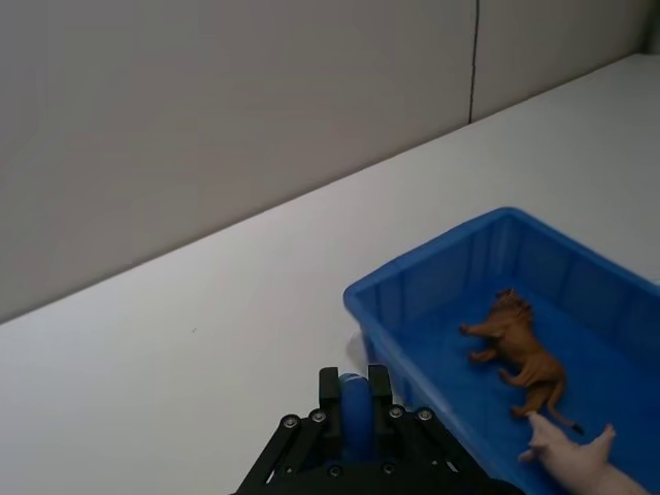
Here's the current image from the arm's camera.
The distance between the lens and point (x=147, y=37) is 37.4 centimeters.
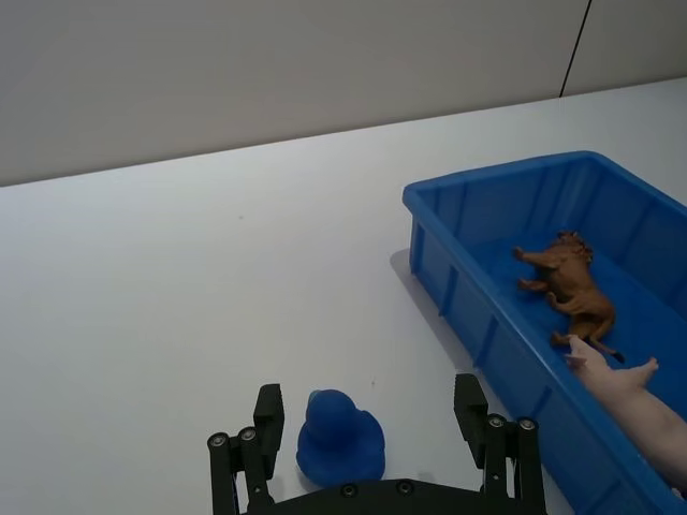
The distance between the lens and point (x=541, y=278) is 31.2 centimeters.
